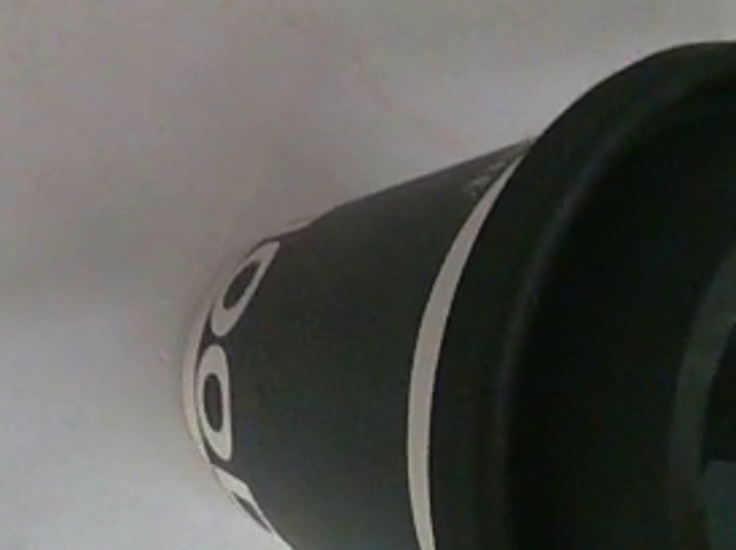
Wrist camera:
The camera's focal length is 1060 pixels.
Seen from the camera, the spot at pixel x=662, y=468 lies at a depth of 0.10 m.
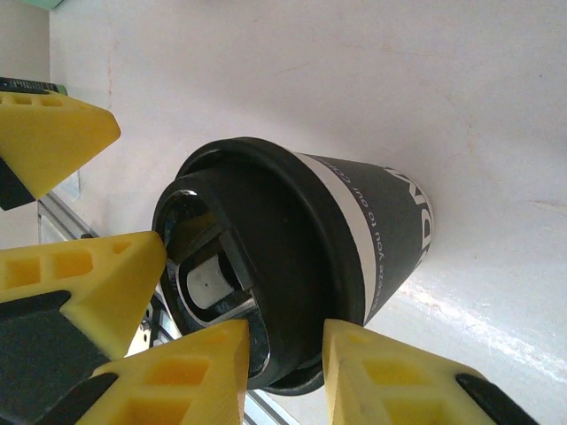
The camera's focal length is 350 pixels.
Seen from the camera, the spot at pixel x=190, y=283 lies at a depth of 0.12 m.
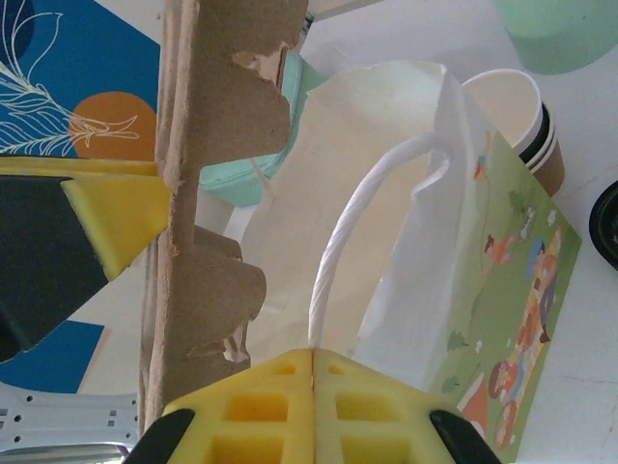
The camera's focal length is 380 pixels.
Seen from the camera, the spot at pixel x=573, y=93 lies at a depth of 0.39 m.
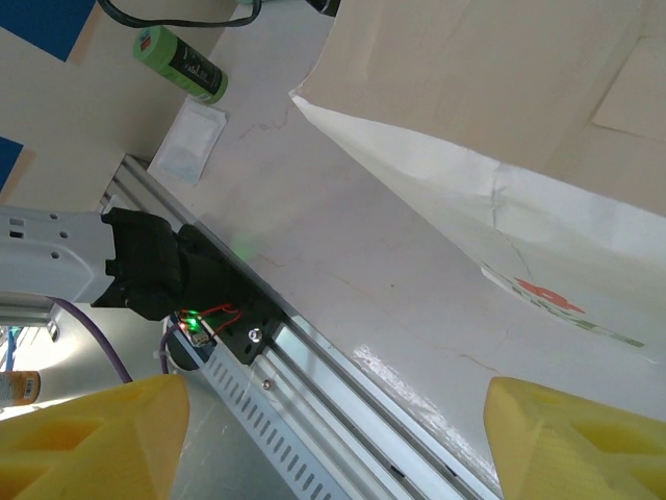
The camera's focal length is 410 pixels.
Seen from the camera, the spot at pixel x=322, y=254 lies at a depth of 0.41 m.
